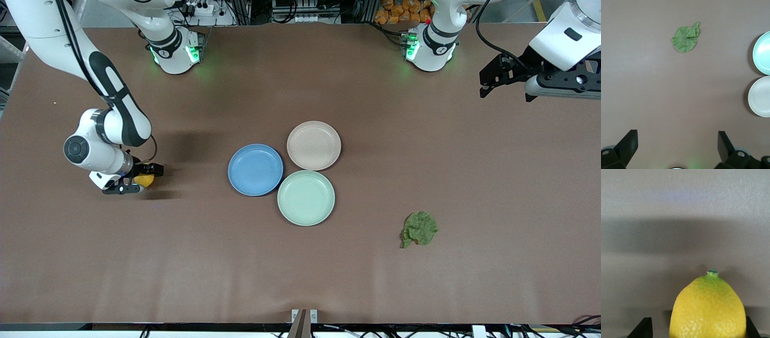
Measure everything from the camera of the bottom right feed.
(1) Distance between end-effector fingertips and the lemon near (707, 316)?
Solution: 7.3cm
